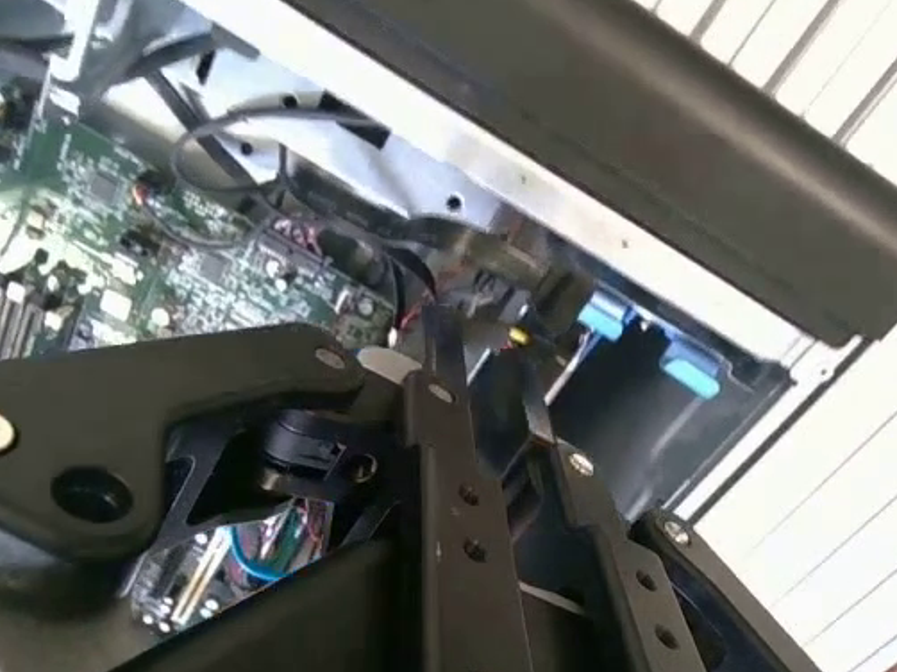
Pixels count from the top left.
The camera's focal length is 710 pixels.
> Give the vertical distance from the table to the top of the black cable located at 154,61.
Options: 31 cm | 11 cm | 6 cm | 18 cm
11 cm
